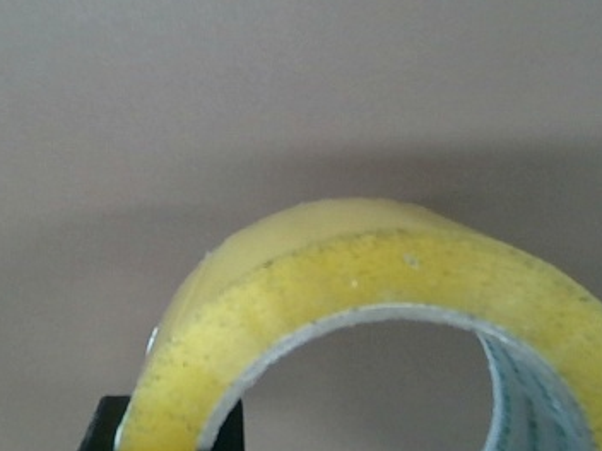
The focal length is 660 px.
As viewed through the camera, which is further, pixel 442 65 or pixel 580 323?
pixel 442 65

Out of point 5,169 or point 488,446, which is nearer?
point 488,446

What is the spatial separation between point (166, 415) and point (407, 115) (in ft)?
0.527

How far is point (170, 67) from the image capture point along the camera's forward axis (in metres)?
0.249

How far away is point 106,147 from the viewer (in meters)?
0.258

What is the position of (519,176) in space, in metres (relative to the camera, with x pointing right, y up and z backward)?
(0.080, 0.019, -0.258)

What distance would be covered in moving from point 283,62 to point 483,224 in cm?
9.8

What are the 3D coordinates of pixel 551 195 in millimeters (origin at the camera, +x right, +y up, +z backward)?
(93, 12, -261)

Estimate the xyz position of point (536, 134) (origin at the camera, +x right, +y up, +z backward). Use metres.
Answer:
(0.085, 0.034, -0.253)

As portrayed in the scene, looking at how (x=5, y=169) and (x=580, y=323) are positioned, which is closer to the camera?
(x=580, y=323)

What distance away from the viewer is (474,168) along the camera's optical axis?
25.7 cm

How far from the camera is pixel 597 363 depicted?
13.2 centimetres

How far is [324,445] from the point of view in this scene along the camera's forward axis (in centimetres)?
28.6

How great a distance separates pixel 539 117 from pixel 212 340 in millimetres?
174

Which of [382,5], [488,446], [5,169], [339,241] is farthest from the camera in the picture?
[5,169]

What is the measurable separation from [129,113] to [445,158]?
0.403ft

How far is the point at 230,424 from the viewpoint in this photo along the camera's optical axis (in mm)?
144

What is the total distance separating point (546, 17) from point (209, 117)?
0.126 m

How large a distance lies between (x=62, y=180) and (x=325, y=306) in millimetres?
174

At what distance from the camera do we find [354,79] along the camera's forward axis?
0.817ft

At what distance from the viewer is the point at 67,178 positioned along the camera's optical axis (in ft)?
0.860

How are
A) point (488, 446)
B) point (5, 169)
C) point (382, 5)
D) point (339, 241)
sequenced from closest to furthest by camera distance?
point (339, 241) → point (488, 446) → point (382, 5) → point (5, 169)

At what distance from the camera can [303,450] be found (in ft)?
0.939
